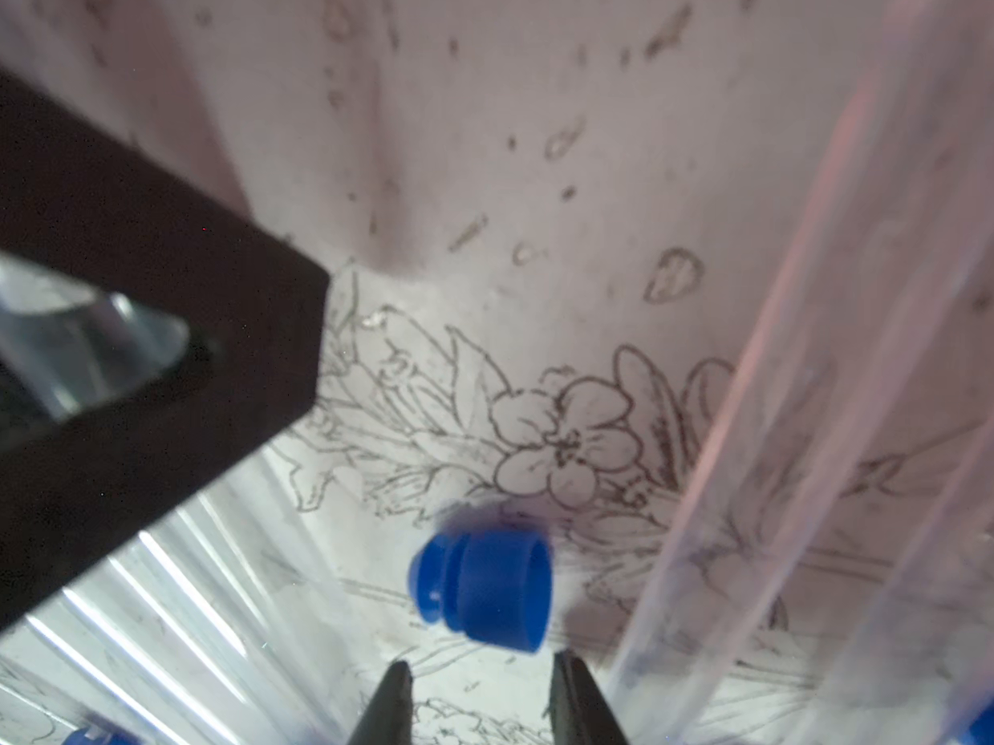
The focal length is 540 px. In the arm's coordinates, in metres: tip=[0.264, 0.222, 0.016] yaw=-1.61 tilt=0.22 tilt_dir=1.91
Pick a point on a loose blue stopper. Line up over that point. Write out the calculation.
Loose blue stopper: at (483, 589)
Spot straight below the gripper: (497, 644)
Gap right in the picture ~ 0.000 m
Gap up in the picture ~ 0.026 m
Picture right, in the arm's axes = (cos(yaw), sin(yaw)) = (cos(-1.61), sin(-1.61)) = (-0.039, -0.999)
Picture up, in the arm's axes = (-sin(yaw), cos(yaw)) = (0.999, -0.039)
Move = gap right * picture right + gap up * picture up = 0.000 * (-0.039, -0.999) + 0.026 * (0.999, -0.039) = (0.026, -0.001) m
Goal = tip + move = (0.264, 0.222) + (0.026, -0.001) = (0.290, 0.221) m
Length of the move = sqrt(0.026**2 + (-0.001)**2) = 0.026 m
Lined up before the move (within 0.02 m)? 0.026 >= 0.02, so no
